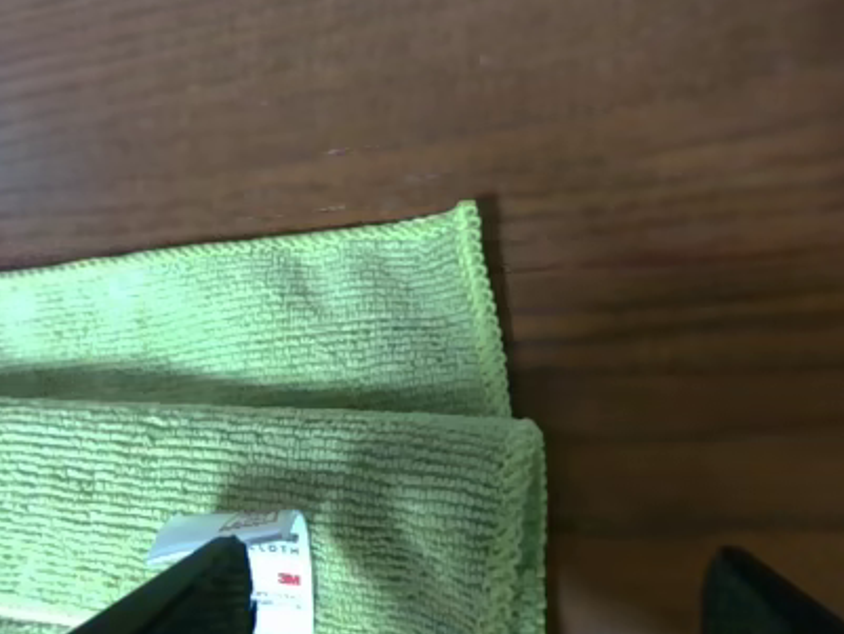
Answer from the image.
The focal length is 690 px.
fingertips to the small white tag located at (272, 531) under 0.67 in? no
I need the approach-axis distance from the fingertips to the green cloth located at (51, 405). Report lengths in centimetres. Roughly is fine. ~5 cm
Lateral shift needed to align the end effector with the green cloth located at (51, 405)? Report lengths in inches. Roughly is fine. 3 in to the left
